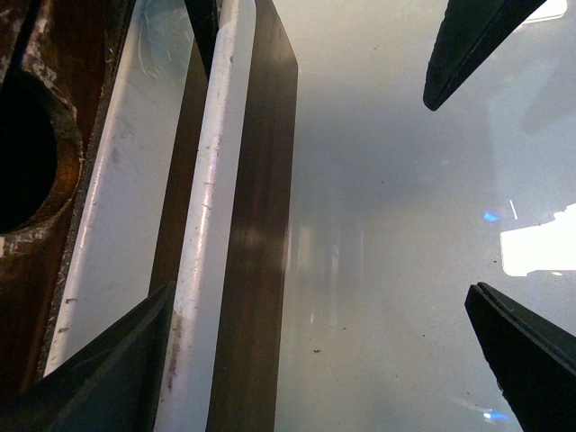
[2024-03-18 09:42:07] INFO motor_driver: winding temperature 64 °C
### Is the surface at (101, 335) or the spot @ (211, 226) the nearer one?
the surface at (101, 335)

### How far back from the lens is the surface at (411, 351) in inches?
9in

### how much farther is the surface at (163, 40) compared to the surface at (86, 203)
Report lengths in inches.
1in

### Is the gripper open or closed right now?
The gripper looks open, with its dark fingers spread apart.

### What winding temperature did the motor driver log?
64 °C

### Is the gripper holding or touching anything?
It doesn't appear to be holding anything, though I can't tell for sure whether a finger is touching a surface.

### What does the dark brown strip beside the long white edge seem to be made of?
Wood, or something wood-like

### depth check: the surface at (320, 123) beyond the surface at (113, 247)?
yes

